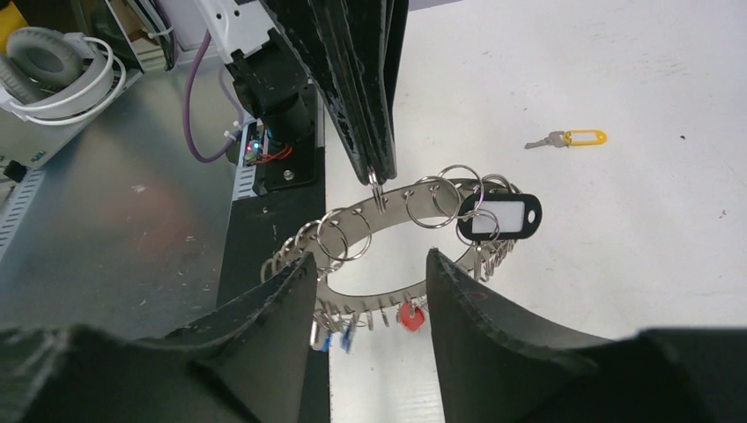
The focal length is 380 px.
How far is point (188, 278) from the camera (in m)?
0.446
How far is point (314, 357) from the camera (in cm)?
37.0
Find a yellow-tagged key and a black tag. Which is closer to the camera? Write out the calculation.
Yellow-tagged key: at (580, 137), depth ≈ 45.7 cm
Black tag: at (514, 207), depth ≈ 17.0 cm
Compare the depths: 17.0 < 45.7
Closer: black tag
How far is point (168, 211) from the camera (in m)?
0.509
